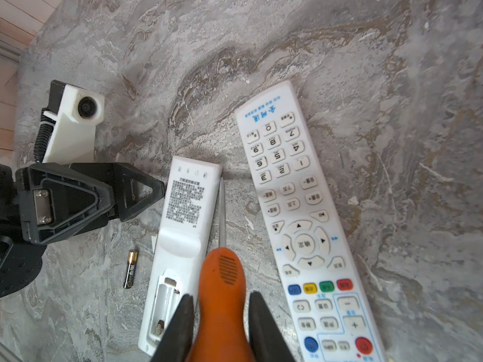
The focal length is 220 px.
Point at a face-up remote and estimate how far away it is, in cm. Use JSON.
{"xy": [298, 209], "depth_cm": 15.1}
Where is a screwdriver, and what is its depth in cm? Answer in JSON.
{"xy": [222, 266], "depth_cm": 10.3}
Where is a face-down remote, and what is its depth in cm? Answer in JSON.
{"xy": [183, 226], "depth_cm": 20.3}
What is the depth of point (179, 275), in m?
0.202
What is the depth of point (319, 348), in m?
0.141
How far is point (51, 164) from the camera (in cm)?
19.2
